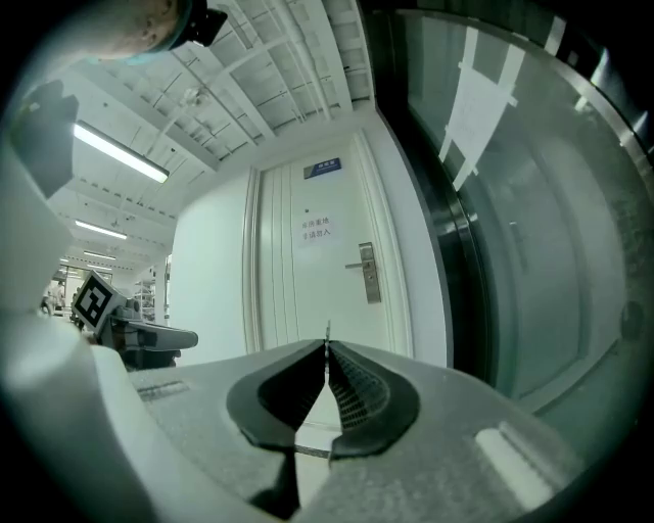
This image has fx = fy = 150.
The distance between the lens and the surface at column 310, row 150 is 108.6 centimeters.
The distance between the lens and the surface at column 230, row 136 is 129.9 centimeters.
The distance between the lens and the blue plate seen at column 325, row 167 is 103.8 centimeters.
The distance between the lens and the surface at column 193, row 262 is 129.3 centimeters.
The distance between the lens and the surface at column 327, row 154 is 105.5 centimeters.
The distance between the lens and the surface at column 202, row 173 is 169.2 centimeters.
